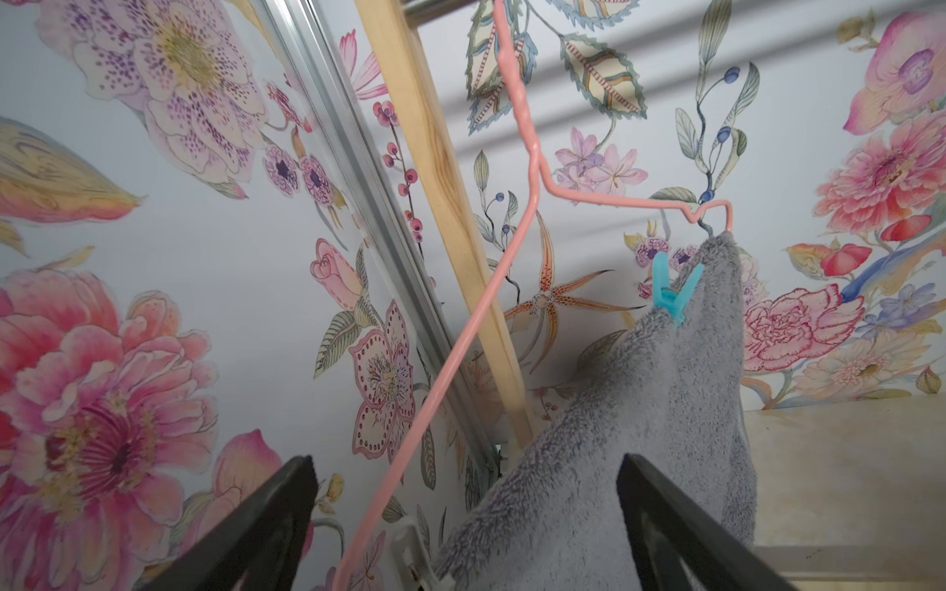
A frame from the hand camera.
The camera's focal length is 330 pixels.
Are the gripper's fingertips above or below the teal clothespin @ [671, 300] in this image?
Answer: The gripper's fingertips appear below the teal clothespin @ [671, 300] in the image.
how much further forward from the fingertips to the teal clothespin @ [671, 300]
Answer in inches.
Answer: 5.0 inches in the pointing direction.
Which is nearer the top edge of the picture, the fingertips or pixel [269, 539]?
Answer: The fingertips are closer to the top edge than pixel [269, 539].
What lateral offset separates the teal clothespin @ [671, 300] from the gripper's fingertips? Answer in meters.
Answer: Around 0.132 meters to the right.
